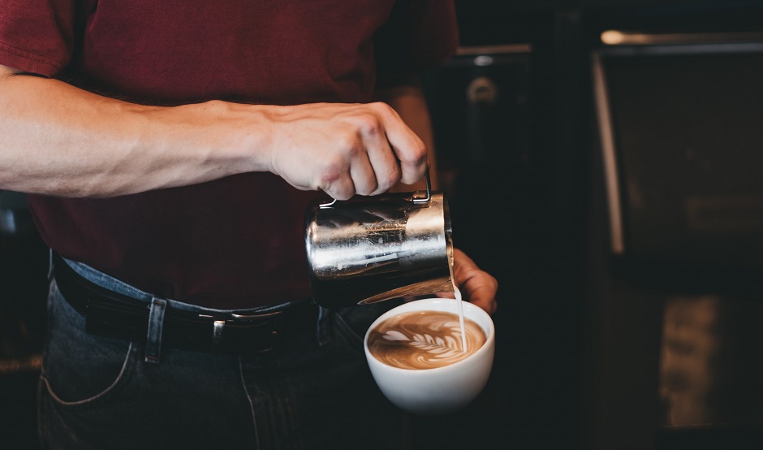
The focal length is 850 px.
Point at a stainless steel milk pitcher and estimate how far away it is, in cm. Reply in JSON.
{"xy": [379, 247], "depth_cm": 67.6}
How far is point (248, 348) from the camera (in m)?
0.765
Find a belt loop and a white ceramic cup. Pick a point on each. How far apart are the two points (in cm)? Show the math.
Belt loop: pixel (155, 330), depth ≈ 74.3 cm
White ceramic cup: pixel (437, 379), depth ≈ 68.7 cm
Offset in the image plane ≈ 24.5 cm
Depth offset = 74.3 - 68.7 = 5.6 cm
Straight-line distance = √(offset in the image plane² + depth offset²) = √(24.5² + 5.6²) = 25.1 cm
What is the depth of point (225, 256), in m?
0.749
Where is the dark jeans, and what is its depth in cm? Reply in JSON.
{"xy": [213, 391], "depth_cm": 78.1}
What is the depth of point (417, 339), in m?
0.808
